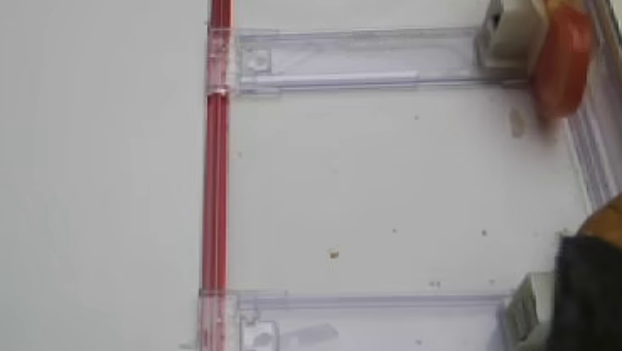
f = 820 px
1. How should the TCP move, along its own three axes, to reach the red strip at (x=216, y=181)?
0.2 inches left; 3.8 inches down; 9.2 inches forward
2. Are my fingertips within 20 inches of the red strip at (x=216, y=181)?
yes
